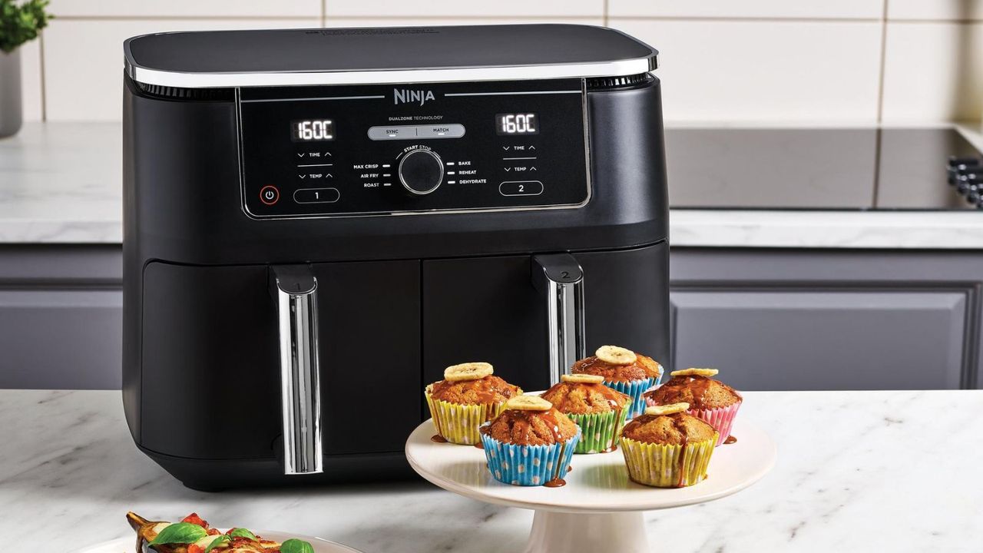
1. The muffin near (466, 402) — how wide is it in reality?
6.2 cm
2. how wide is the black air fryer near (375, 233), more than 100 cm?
no
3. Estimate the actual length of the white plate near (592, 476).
23.7 cm
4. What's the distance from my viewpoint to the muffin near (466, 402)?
119.8 cm
